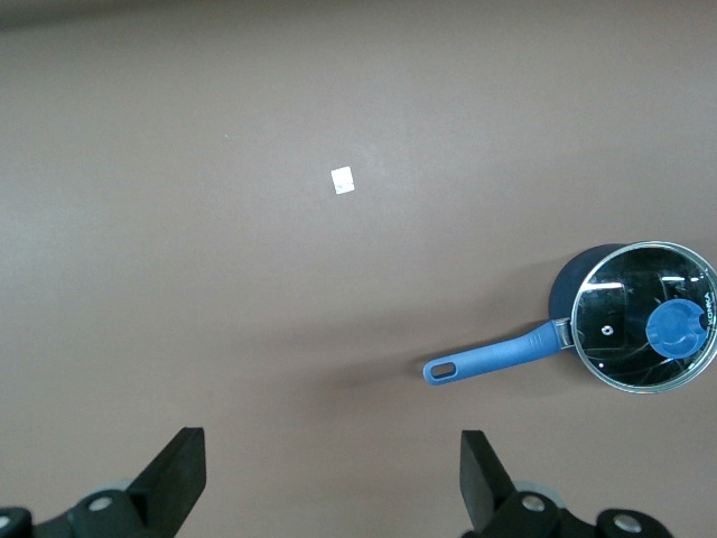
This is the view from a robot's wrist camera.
The depth at the pot at pixel (644, 317) is 18 inches.
As the crow flies, the pot at pixel (644, 317) to the small pale tag at pixel (342, 181) is 15 inches.
The distance between the lens and the small pale tag at pixel (342, 181) is 22 inches.
Seen from the camera, pixel (599, 132) lies at a depth of 21 inches.
As far as I can tell, pixel (324, 202) is 22 inches from the camera.
Along the camera's viewing axis, pixel (375, 509) is 23 inches out.
From where the picture was taken, pixel (98, 263) is about 23 inches away.
